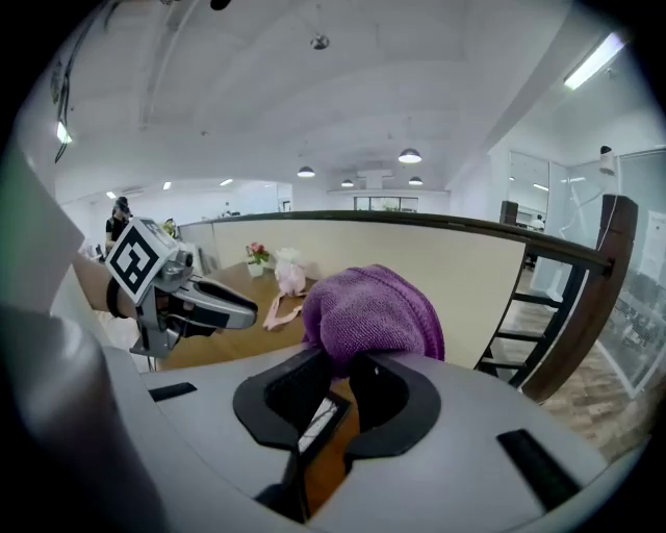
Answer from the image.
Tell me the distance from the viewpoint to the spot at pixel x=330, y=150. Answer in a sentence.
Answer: Relative to the camera, the spot at pixel x=330, y=150 sits at a depth of 4.31 meters.
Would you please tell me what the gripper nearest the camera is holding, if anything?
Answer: It is holding a bunched-up purple cloth.
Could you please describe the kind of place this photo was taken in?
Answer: It looks like a bright, open indoor office space with white walls and ceiling lights.
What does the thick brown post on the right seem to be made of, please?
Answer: Wood, it seems
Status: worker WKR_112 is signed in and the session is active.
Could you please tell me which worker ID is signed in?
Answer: WKR_112
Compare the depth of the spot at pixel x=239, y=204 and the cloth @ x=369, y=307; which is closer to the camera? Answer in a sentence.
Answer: Comparing the spot at pixel x=239, y=204 with the cloth @ x=369, y=307, the nearer to the camera is the cloth @ x=369, y=307.
